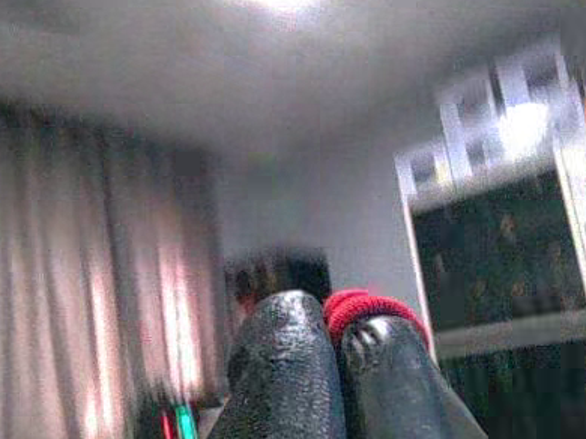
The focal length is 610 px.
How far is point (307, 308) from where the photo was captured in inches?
3.39

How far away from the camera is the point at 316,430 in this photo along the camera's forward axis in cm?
6.3

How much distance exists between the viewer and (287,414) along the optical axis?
64 millimetres

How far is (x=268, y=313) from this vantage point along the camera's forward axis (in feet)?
0.28

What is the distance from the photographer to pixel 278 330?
0.260 ft
